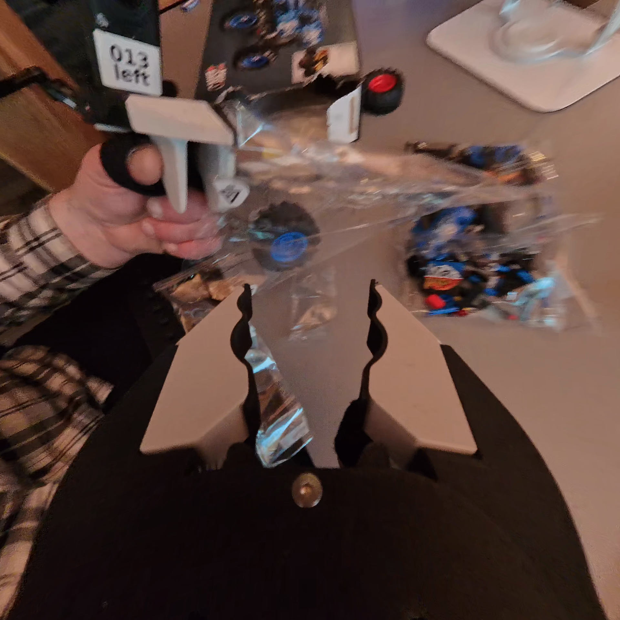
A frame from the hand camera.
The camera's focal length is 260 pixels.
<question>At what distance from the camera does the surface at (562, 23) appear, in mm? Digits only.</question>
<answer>345</answer>
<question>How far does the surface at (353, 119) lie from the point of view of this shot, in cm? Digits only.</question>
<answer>28.8</answer>
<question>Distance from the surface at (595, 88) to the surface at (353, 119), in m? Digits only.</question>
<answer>0.290</answer>
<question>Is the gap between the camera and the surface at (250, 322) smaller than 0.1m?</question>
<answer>No</answer>
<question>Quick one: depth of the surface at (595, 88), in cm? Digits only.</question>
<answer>30.4</answer>
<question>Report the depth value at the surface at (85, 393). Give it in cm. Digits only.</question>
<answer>33.6</answer>
